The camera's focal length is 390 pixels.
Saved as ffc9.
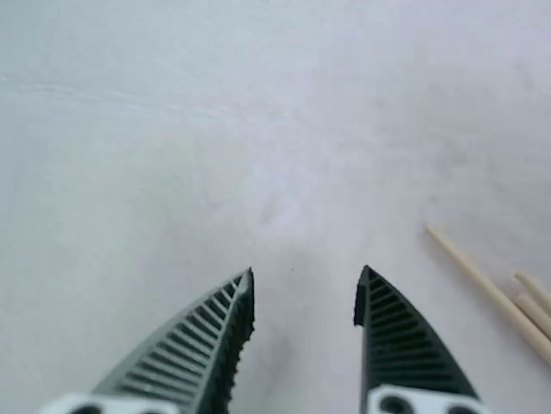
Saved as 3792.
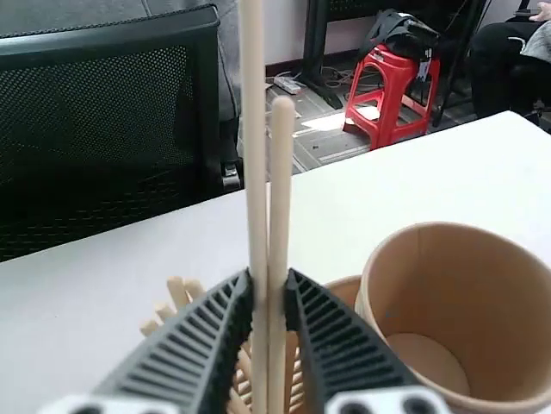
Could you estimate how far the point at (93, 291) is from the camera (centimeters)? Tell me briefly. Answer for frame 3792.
Close to 30.4 cm.
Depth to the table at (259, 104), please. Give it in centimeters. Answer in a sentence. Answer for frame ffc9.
The table at (259, 104) sits about 20.9 cm away.
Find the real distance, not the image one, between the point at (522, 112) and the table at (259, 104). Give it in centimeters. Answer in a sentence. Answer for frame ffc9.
The distance is about 12.6 cm.
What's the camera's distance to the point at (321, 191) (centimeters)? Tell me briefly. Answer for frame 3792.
38.8 cm, roughly.
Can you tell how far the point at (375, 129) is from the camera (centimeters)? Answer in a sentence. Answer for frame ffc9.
That's 19.4 cm.
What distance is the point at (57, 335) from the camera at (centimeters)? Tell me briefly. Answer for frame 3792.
28.1 cm, roughly.
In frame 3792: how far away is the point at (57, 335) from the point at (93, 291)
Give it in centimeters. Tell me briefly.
Just about 3.8 cm.
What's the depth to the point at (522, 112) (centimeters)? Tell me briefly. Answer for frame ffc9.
Somewhere near 18.3 cm.
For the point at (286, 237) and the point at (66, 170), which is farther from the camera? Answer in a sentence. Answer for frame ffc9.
The point at (66, 170) is further away.
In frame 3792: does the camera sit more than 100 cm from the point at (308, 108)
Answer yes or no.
yes
